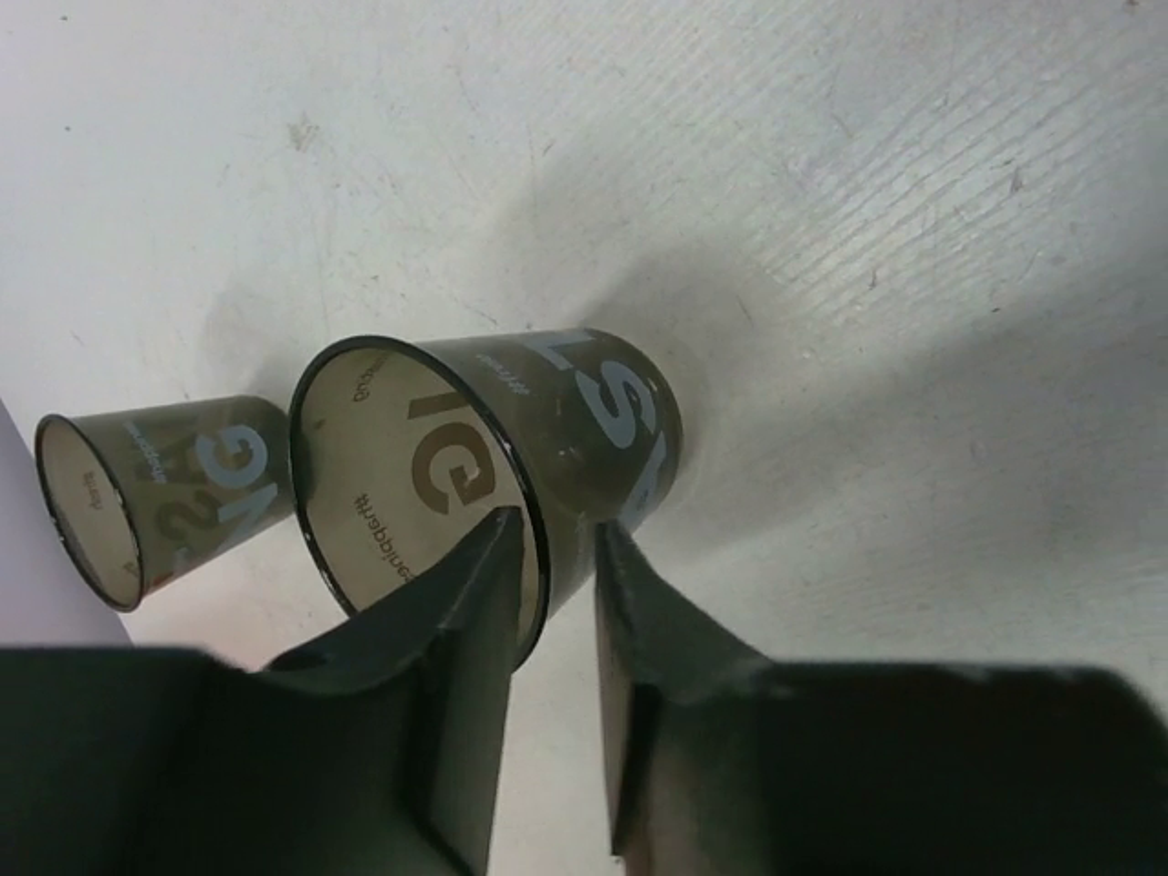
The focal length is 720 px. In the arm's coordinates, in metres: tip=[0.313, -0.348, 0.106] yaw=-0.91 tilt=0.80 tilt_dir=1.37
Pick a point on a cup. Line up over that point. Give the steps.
Cup: pixel (156, 491)
Spot straight below the gripper: (556, 528)
Gap right in the image: about -0.207 m
Gap up in the image: about -0.043 m, after correcting for the viewing angle (in raw pixels, the point is above the landing spot)
Image right, in the arm's axes = (cos(yaw), sin(yaw)) = (cos(-0.91), sin(-0.91)) = (0.614, -0.790)
Image up, in the arm's axes = (-sin(yaw), cos(yaw)) = (0.790, 0.614)
Move = gap right * image right + gap up * image up = -0.207 * (0.614, -0.790) + (-0.043) * (0.790, 0.614) = (-0.161, 0.137) m
New position = tip + move = (0.313, -0.348) + (-0.161, 0.137) = (0.152, -0.211) m
Length of the move = sqrt((-0.161)^2 + 0.137^2) = 0.211 m
Lined up to begin with (within 0.02 m)? 0.211 >= 0.02, so no
